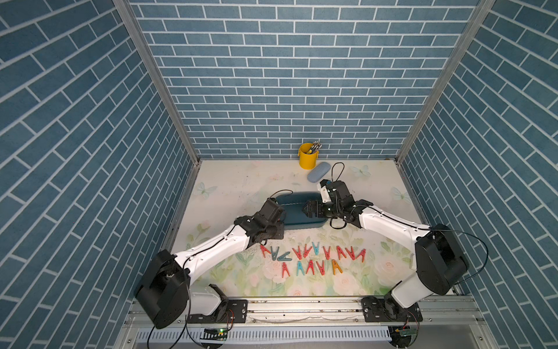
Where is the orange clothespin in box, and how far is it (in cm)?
(334, 263), 85.1 cm
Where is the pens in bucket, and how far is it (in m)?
(316, 145), 1.059 m
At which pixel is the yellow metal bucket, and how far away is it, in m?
(307, 161), 1.160 m
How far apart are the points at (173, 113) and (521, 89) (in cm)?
127.7
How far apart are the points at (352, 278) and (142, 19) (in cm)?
121.2
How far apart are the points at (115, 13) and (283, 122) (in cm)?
71.0
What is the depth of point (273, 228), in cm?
73.1
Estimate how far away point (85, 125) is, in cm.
58.9
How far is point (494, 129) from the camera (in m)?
0.693
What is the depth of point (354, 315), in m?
0.747
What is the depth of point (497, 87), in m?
0.685
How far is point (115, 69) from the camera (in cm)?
69.2
